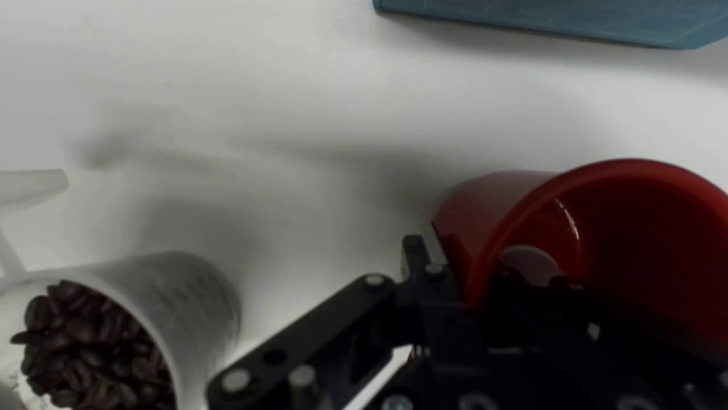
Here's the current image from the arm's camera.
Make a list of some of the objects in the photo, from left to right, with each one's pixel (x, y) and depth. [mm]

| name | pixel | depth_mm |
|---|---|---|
| coffee bean | [32, 337] | 160 |
| coffee bean | [37, 315] | 158 |
| coffee bean | [56, 341] | 160 |
| coffee bean | [57, 363] | 160 |
| coffee bean | [66, 291] | 157 |
| coffee bean | [74, 381] | 161 |
| coffee bean | [79, 329] | 159 |
| coffee bean | [79, 303] | 158 |
| coffee bean | [81, 369] | 161 |
| coffee bean | [95, 358] | 161 |
| coffee bean | [120, 367] | 162 |
| coffee bean | [139, 348] | 163 |
| white cup | [190, 311] | 159 |

